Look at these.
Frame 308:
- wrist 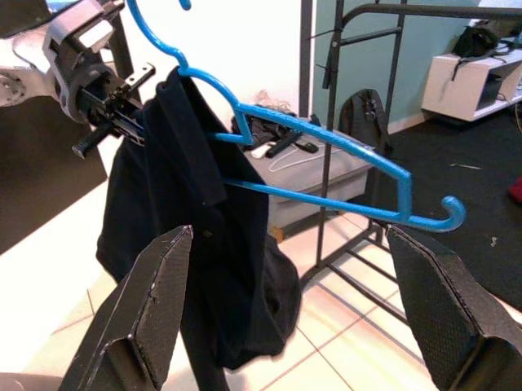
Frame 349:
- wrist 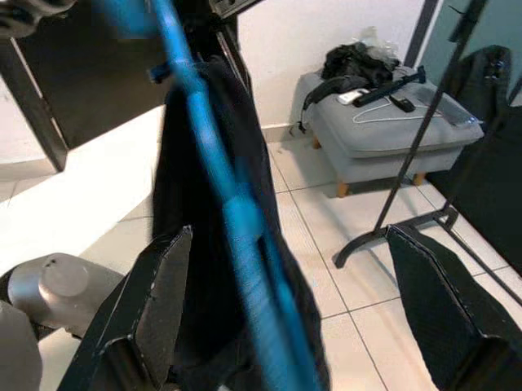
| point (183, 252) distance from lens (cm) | 10.1 |
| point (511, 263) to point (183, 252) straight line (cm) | 132.6 |
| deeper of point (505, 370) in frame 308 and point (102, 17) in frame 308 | point (102, 17) in frame 308 |
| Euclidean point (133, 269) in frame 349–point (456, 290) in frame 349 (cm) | 7.7 |
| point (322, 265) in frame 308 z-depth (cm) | 107.0 |
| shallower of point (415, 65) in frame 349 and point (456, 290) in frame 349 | point (456, 290) in frame 349 |
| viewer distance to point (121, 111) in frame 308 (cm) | 30.1 |
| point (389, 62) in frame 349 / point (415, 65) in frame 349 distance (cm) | 31.2 |
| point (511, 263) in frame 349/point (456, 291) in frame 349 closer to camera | point (456, 291) in frame 349 |
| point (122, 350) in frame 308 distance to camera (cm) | 6.6 |
